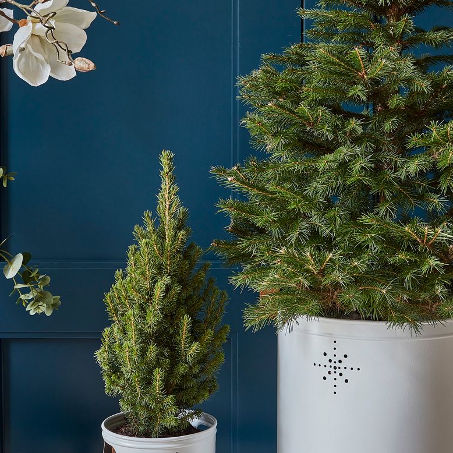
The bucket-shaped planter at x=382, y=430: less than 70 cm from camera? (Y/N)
N
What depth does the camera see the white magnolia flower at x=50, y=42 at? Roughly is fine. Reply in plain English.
98 cm from the camera.
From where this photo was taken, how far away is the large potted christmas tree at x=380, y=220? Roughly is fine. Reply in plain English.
About 116 cm from the camera.
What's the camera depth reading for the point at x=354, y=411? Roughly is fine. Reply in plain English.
I'd say 117 cm.
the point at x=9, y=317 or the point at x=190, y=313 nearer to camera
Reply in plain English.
The point at x=190, y=313 sits closer.
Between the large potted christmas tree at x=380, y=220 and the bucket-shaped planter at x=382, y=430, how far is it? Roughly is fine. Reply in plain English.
About 24 cm.
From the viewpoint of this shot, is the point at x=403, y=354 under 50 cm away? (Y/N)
N
